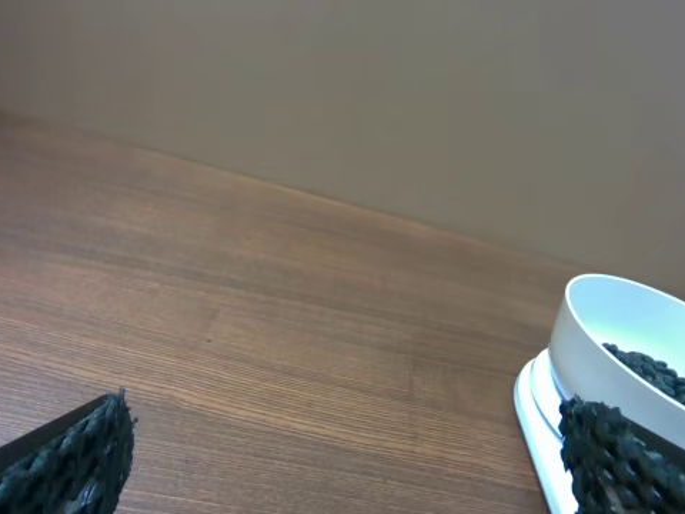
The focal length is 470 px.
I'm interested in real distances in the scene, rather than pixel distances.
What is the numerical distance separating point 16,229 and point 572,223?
2.045 feet

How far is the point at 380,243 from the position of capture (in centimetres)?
54.4

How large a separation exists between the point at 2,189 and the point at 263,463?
1.181 ft

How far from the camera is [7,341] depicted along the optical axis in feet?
0.954

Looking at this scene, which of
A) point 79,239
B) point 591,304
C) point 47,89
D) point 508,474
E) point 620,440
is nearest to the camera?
point 620,440

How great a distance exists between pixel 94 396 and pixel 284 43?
42.2 centimetres

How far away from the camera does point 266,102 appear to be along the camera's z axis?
56.4cm

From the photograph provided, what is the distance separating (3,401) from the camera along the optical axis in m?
0.258

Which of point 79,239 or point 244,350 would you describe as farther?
point 79,239

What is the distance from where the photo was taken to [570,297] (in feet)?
1.127

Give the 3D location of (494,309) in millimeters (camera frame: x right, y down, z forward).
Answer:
(161, 55, 486)

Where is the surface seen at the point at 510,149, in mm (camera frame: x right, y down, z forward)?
(210, -135, 573)

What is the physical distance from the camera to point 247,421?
28.8 centimetres

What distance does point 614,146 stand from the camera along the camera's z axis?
0.563 metres

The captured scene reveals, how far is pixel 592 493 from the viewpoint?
0.087 meters

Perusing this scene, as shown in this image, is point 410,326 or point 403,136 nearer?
point 410,326

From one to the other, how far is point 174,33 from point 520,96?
1.338 ft
